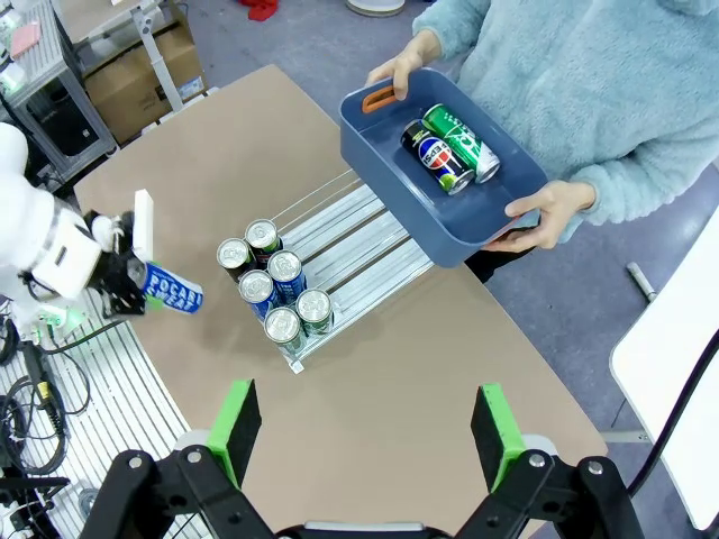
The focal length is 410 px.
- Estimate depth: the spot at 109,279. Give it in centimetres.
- 41.1 cm
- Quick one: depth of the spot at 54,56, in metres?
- 1.170 m
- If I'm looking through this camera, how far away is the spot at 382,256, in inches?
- 30.0 in
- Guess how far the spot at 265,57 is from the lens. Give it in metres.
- 2.065 m
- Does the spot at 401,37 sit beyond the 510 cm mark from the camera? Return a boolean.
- false
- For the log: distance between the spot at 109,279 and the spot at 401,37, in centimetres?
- 235.6 cm
